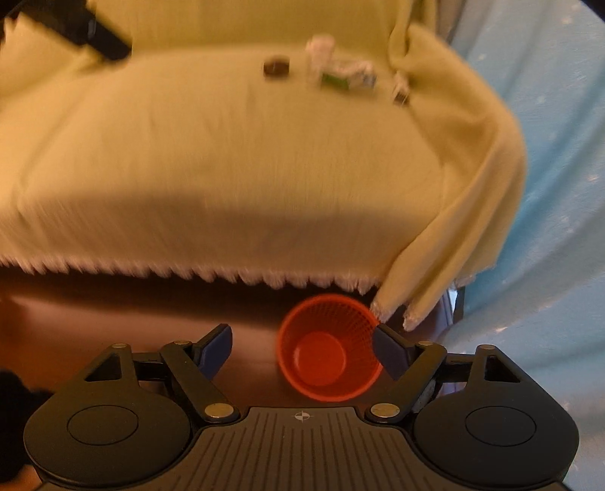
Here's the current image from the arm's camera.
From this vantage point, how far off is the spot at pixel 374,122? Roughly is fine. Maybe 41 cm.
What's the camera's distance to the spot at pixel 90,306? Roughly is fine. 50 cm from the camera.
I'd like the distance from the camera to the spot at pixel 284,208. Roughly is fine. About 35 cm from the camera.
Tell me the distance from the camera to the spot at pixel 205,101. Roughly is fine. The spot at pixel 205,101 sits about 40 cm away.
